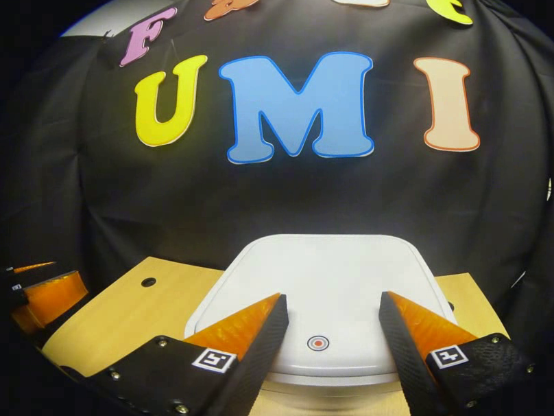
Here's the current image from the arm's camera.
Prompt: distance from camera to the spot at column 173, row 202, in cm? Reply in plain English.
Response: The range from the camera to the spot at column 173, row 202 is 57.3 cm.

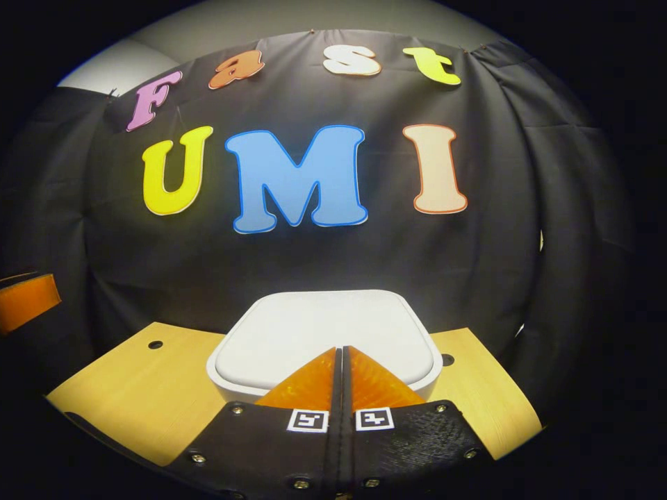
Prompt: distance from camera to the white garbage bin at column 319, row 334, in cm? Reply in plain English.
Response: The range from the camera to the white garbage bin at column 319, row 334 is 19.2 cm.

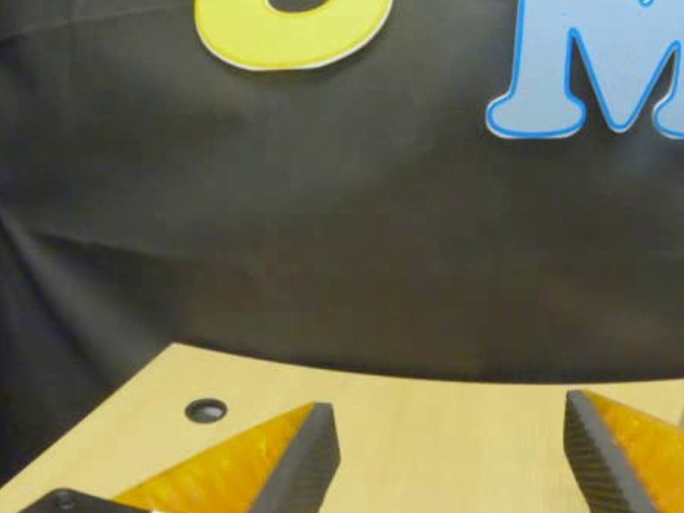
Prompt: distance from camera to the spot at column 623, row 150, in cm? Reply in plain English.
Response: The range from the camera to the spot at column 623, row 150 is 51.6 cm.

